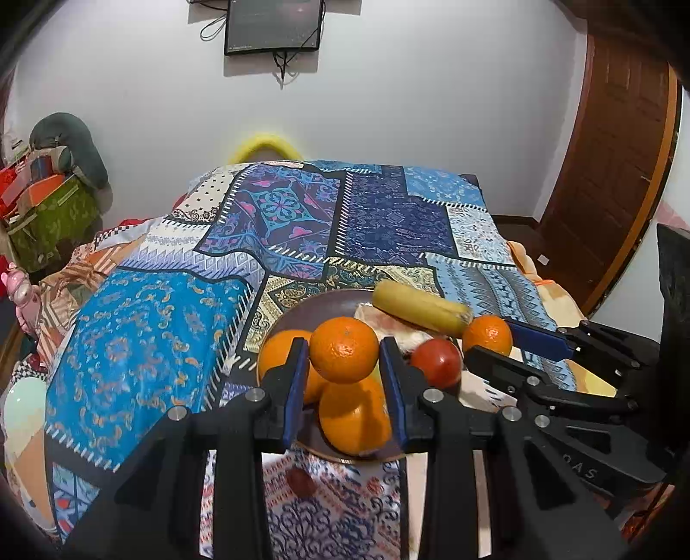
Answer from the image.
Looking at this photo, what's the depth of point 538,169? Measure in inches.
60 inches
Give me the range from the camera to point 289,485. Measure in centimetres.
15 centimetres
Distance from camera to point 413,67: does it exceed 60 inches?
no
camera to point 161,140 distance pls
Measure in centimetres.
90 centimetres
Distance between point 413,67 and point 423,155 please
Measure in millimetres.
507 millimetres
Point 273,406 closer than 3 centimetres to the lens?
no
